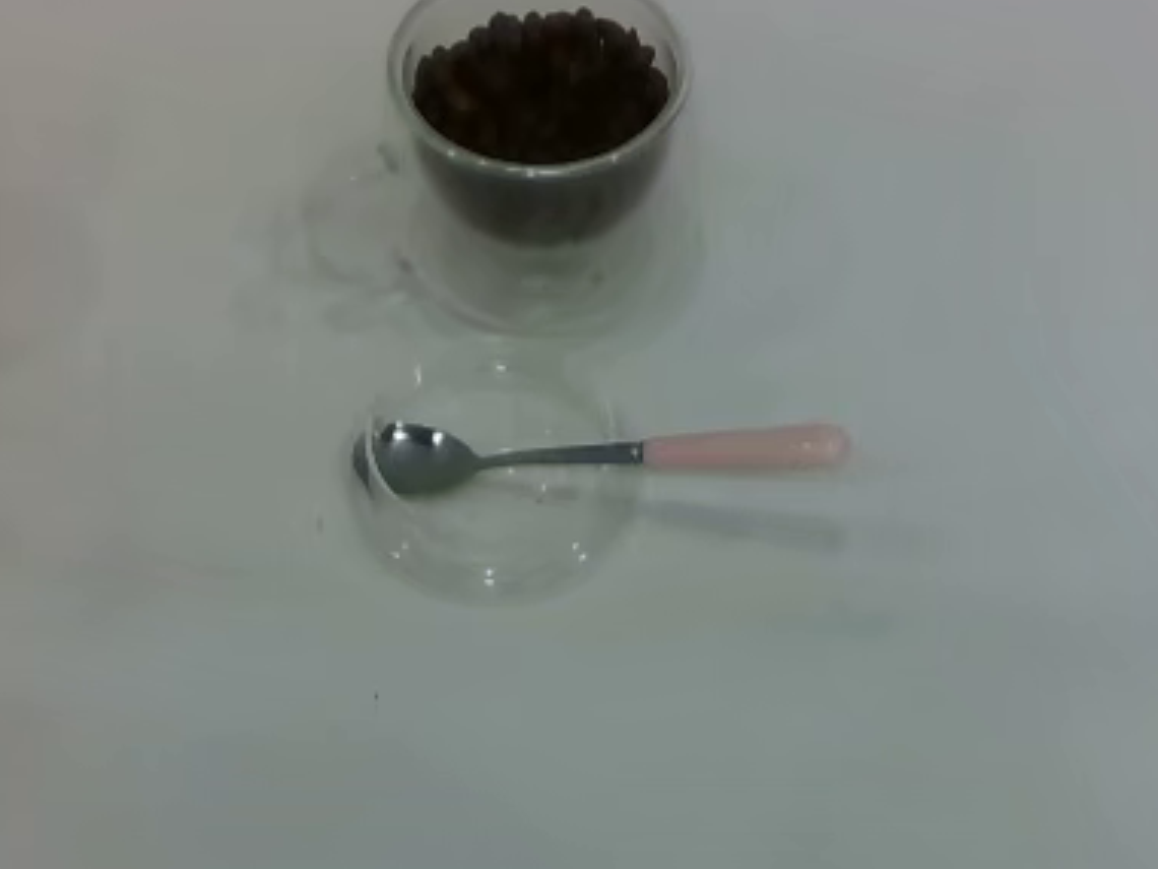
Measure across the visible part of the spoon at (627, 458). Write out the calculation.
Physical size ≈ 14.8 cm
Opposite edges: (355, 458), (845, 458)
Size in pixels = 845 - 355 = 490 px
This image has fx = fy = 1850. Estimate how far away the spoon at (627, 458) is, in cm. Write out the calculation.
Depth = focal length * physical size / size in pixels = 1850 * 14.8 / 490 = 55.9 cm
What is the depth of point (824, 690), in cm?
52.8
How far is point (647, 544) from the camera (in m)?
0.552
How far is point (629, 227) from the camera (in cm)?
61.0
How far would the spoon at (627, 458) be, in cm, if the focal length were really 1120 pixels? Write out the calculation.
Depth = focal length * physical size / size in pixels = 1120 * 14.8 / 490 = 33.8 cm
